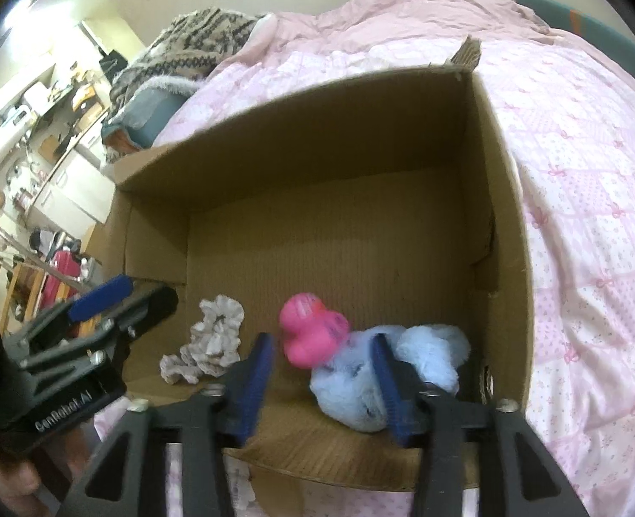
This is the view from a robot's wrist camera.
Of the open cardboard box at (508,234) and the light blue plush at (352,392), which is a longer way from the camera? The light blue plush.
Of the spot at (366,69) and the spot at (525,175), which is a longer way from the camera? The spot at (366,69).
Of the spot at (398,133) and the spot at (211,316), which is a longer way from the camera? The spot at (211,316).
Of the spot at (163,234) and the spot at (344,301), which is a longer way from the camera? The spot at (163,234).
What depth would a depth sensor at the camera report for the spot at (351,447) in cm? Around 10.8 centimeters.
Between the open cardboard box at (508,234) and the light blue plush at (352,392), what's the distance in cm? Around 10.8 centimeters.
